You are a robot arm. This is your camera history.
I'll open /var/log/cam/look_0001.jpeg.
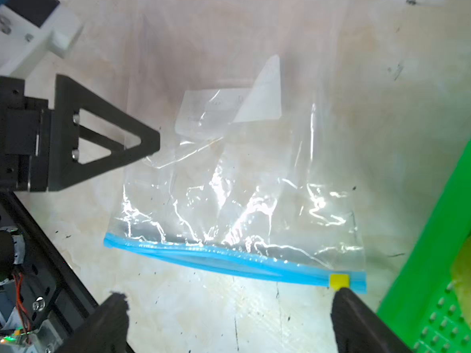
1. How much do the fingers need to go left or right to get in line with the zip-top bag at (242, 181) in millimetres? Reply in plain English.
The side offset from the fingertips to the zip-top bag at (242, 181) works out to 16 mm to the right.
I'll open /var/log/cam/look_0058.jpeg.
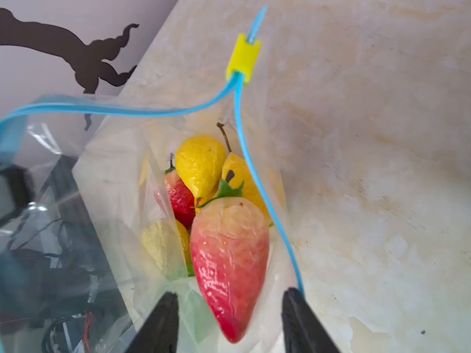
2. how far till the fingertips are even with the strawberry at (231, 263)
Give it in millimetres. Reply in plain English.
Counting only the direction the gripper points, the strawberry at (231, 263) is ahead of the jaw tips by 40 mm.
